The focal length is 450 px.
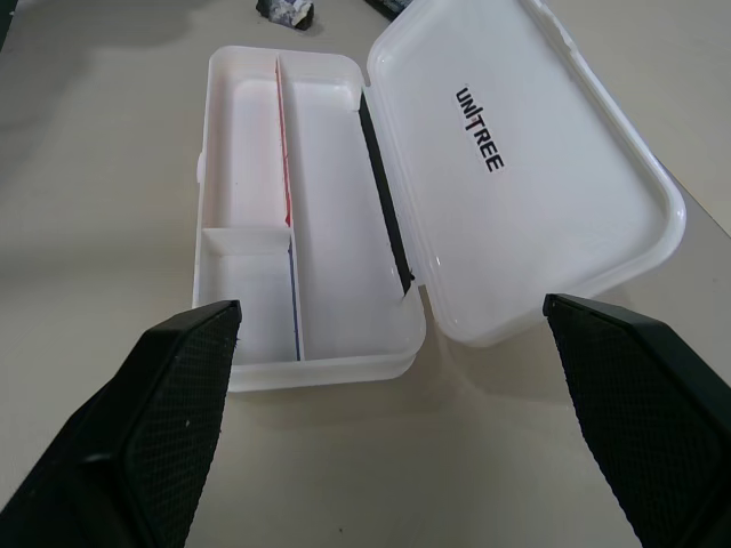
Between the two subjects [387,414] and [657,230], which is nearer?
[657,230]

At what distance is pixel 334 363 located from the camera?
162 millimetres

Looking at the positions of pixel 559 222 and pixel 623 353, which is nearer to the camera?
pixel 623 353

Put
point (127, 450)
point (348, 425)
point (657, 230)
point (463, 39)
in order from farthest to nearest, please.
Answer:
point (463, 39) > point (348, 425) > point (657, 230) > point (127, 450)

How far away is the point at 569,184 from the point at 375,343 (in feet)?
0.30

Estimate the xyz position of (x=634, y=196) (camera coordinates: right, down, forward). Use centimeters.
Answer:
(8.6, -2.4, 13.9)

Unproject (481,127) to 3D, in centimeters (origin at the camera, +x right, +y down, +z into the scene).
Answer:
(5.3, -6.3, 19.4)

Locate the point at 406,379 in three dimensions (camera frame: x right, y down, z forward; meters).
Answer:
(0.019, 0.043, 0.180)

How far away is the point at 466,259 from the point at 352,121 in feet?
0.40

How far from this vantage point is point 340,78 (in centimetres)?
27.2

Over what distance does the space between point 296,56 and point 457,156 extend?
125mm

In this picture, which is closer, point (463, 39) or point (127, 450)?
point (127, 450)

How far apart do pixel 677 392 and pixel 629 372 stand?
0.01 meters

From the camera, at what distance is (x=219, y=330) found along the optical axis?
91mm

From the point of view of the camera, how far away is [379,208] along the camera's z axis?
0.22 m

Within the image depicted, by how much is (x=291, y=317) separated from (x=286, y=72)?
0.16 meters

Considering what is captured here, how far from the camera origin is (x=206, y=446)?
0.260 ft

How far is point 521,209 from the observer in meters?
0.17

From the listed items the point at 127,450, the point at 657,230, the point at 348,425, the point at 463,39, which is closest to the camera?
the point at 127,450

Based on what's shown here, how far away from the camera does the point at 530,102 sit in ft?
0.59

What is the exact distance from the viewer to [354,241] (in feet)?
0.69

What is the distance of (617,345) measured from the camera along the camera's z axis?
0.248ft

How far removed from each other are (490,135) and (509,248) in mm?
55
